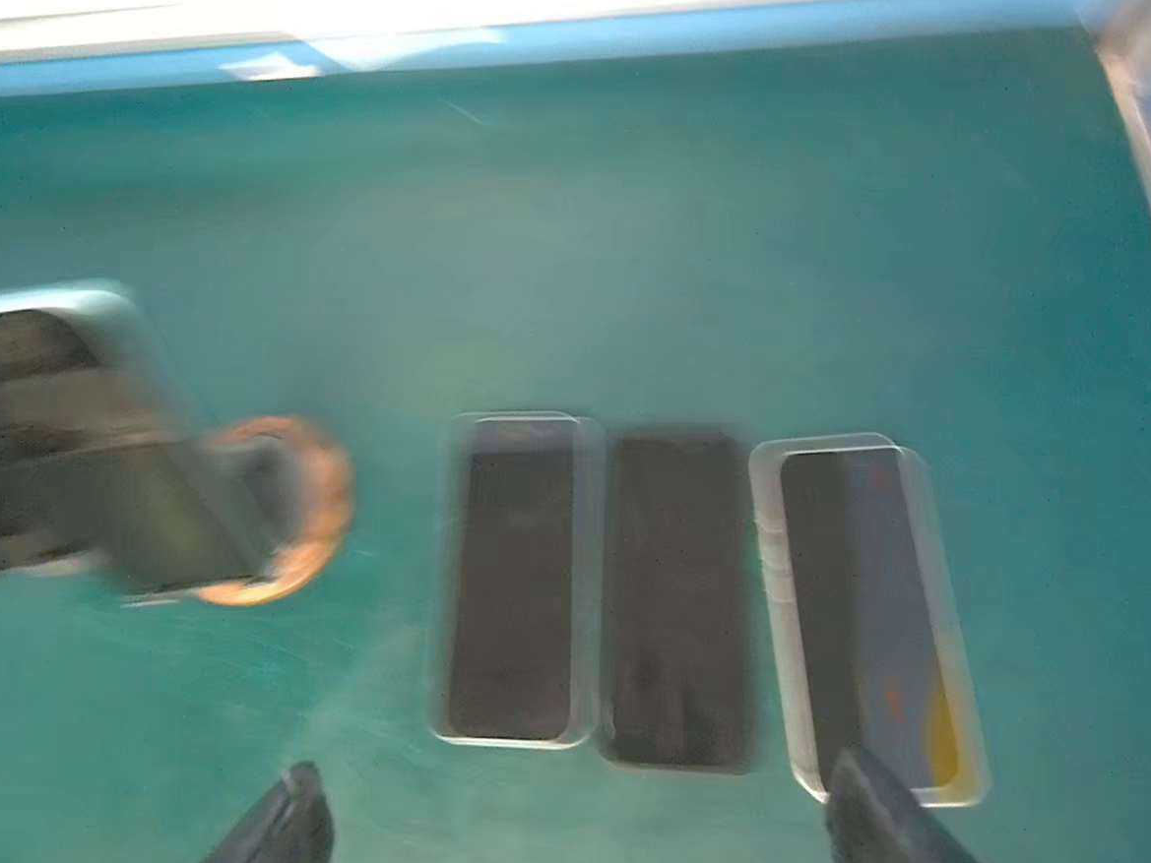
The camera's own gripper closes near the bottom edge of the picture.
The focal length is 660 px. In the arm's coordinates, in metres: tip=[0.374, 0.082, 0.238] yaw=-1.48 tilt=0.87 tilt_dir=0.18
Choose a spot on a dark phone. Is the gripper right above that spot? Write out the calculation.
Dark phone: pixel (675, 674)
Where the gripper would land: (608, 736)
Offset right in the picture: about 0.032 m
Offset up in the picture: about 0.024 m
Picture right, in the arm's axes = (cos(yaw), sin(yaw)) = (cos(-1.48), sin(-1.48)) = (0.091, -0.996)
Picture up, in the arm's axes = (-sin(yaw), cos(yaw)) = (0.996, 0.091)
Move = offset right * picture right + offset up * picture up = 0.032 * (0.091, -0.996) + 0.024 * (0.996, 0.091) = (0.027, -0.030) m
Goal = tip + move = (0.374, 0.082) + (0.027, -0.030) = (0.401, 0.052) m
Distance to move = sqrt(0.027^2 + (-0.030)^2) = 0.040 m
Lined up (within 0.02 m)? 0.040 >= 0.02, so no
